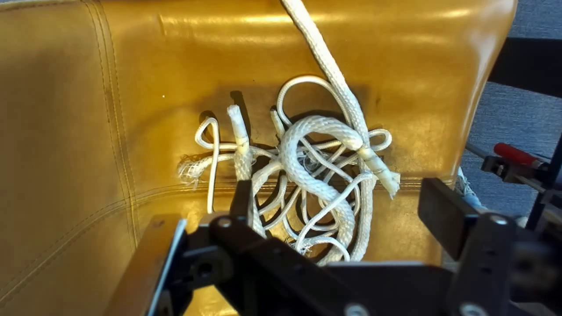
Q1. How far away from the viewer does point column 513, row 259 sit in inches?
A1. About 3.7 inches.

Q2. How far away from the viewer does point column 68, row 281 sit in inches?
A2. About 12.1 inches.

Q3. How far away from the viewer does point column 257, row 86 sit in inches?
A3. About 13.3 inches.

Q4. How far away from the viewer does point column 243, row 29 sit in inches?
A4. About 12.3 inches.

Q5. How far away from the viewer does point column 534, row 116 sit in inches?
A5. About 46.1 inches.

Q6. How far away from the viewer does point column 391, row 222 sit in inches?
A6. About 16.6 inches.

Q7. In three-dimensional space, how far apart are point column 449, row 303 and point column 68, row 281 in inches?
A7. About 13.4 inches.

Q8. How far away does point column 449, row 303 sit from the point where this was shot in inches?
A8. About 3.3 inches.

